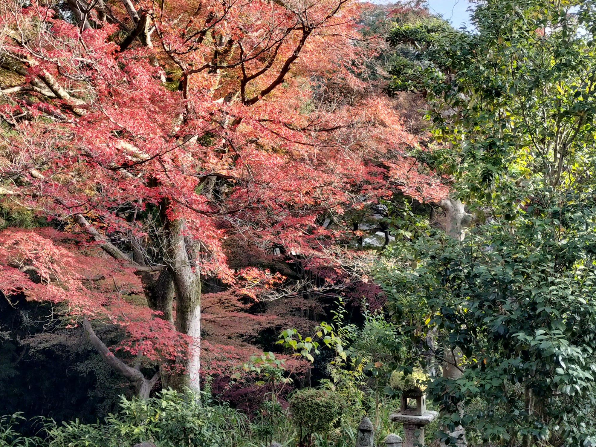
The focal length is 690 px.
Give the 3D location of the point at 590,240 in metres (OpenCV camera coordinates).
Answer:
(1.59, 0.08, 3.83)

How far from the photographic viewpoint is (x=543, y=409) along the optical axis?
3926 mm

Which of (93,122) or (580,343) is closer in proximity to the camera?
(580,343)

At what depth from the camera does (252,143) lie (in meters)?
7.87

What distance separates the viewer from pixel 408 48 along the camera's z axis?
11.0 metres

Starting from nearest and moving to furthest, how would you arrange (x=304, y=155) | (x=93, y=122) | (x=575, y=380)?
(x=575, y=380), (x=93, y=122), (x=304, y=155)

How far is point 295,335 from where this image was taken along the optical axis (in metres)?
9.67

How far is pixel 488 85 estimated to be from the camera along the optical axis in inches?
180

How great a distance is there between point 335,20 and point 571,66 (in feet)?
12.2

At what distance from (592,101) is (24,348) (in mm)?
14935

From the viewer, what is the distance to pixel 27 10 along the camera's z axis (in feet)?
23.9

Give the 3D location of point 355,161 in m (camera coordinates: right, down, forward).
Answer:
(0.69, -0.76, 8.32)

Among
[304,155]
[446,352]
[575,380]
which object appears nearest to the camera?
[575,380]

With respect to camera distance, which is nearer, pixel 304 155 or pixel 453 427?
pixel 453 427

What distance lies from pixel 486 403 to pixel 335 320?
20.0 ft

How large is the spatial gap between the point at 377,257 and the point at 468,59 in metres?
3.29

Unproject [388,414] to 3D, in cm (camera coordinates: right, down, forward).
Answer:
(107, 229, 850)

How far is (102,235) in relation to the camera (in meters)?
8.43

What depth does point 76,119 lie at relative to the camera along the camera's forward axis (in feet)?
23.1

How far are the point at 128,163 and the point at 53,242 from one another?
230cm

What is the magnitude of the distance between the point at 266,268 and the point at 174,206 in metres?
5.34

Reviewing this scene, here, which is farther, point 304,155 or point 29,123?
point 304,155

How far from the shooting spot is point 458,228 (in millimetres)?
8442
